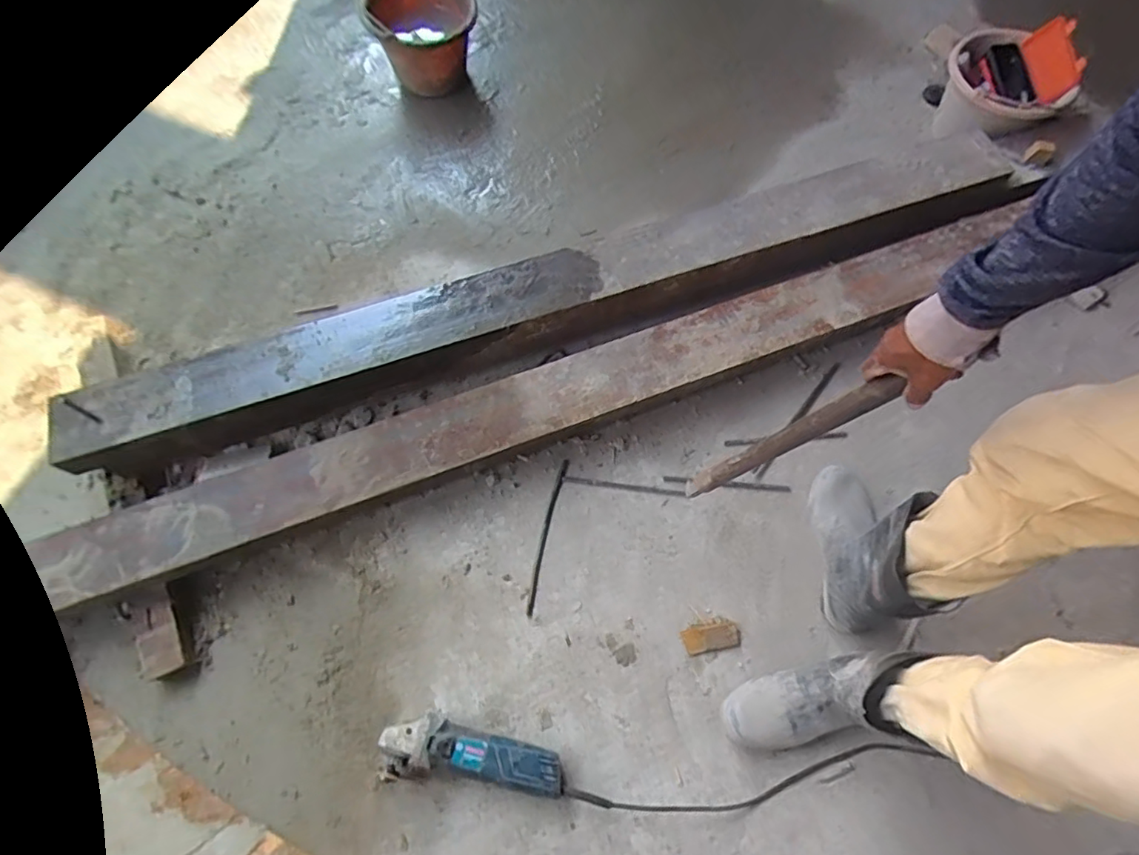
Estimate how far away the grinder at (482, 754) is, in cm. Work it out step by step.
Edges: (377, 742), (562, 766)
True span ≈ 26.6 cm
Span in the image = √((562 − 377)² + (766 − 742)²) = 187 px
Focal length ≈ 580 px
Depth = focal length × true span ÷ span in the image = 580 × 26.6 ÷ 187 = 82.5 cm
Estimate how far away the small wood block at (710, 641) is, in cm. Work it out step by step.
Edges: (682, 643), (740, 631)
True span ≈ 9.4 cm
Span in the image = √((740 − 682)² + (643 − 631)²) = 59 px
Depth = focal length × true span ÷ span in the image = 580 × 9.4 ÷ 59 = 92.4 cm
